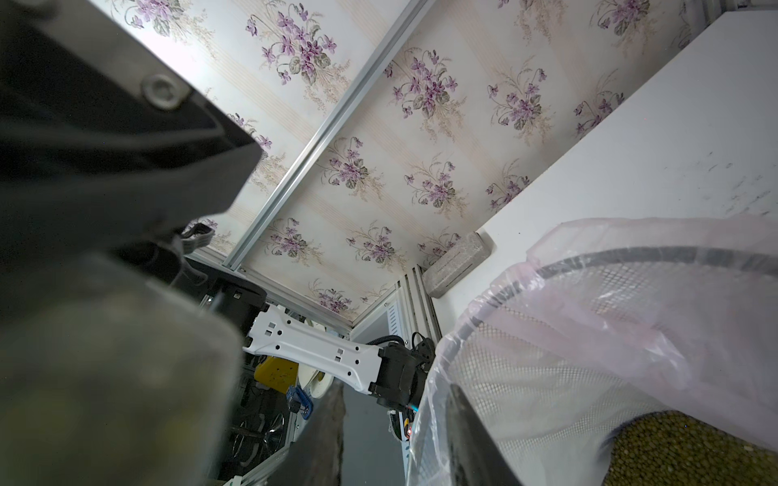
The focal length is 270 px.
<question>Tell me the along-axis distance from the gripper's tips to the pink liner located at 632,316.</question>
<answer>About 2.8 inches, forward only.</answer>
<question>Is the pink liner located at 632,316 leftward or rightward of the gripper?</question>
<answer>That's right.</answer>
